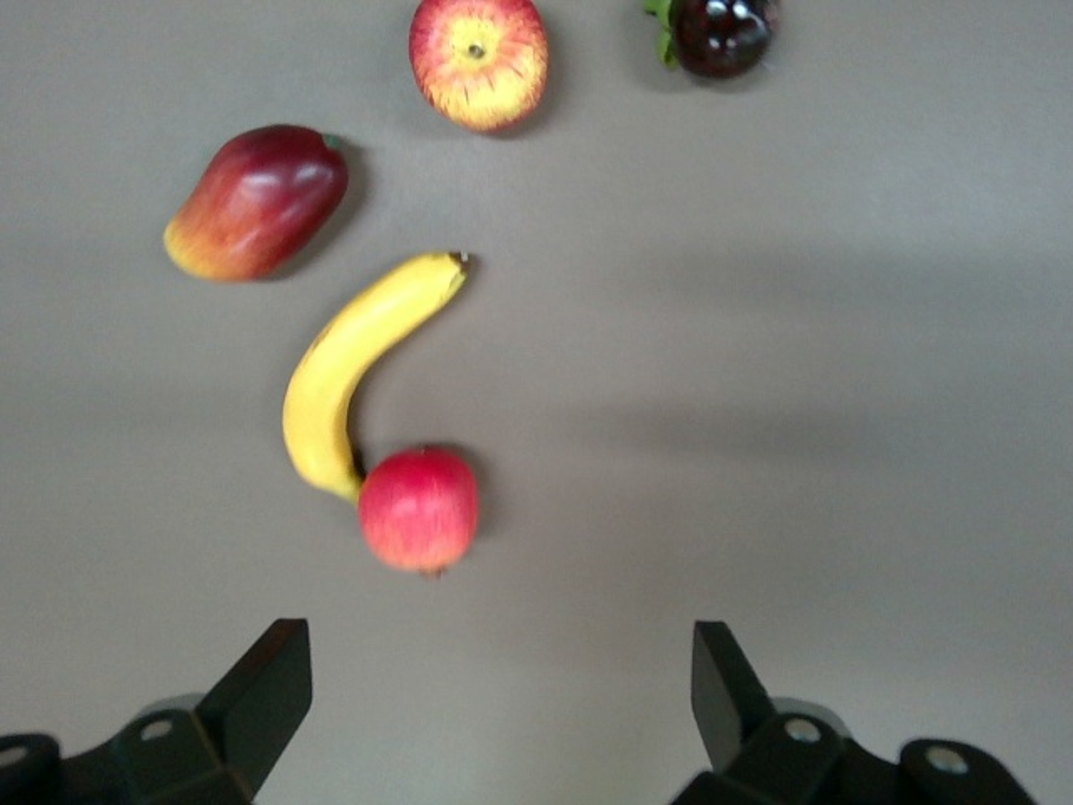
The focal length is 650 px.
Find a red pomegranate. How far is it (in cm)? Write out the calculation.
Position in the image: (421, 508)
Edge pixels: (411, 571), (426, 448)
Apparent size = √((426 - 411)² + (571 - 448)²) = 124 px
Physical size ≈ 7.9 cm
Distance from the camera = focal length × physical size / apparent size = 650 × 7.9 / 124 = 41.4 cm
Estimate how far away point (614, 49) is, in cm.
37.6
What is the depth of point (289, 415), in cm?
41.8
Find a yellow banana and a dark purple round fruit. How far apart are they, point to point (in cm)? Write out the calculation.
Yellow banana: at (354, 371), depth ≈ 40.8 cm
Dark purple round fruit: at (721, 31), depth ≈ 32.7 cm
Offset across the image ≈ 26.8 cm
Depth offset = 40.8 - 32.7 = 8.1 cm
Total distance = √(offset across the image² + depth offset²) = √(26.8² + 8.1²) = 28.0 cm
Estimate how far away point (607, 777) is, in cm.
53.0
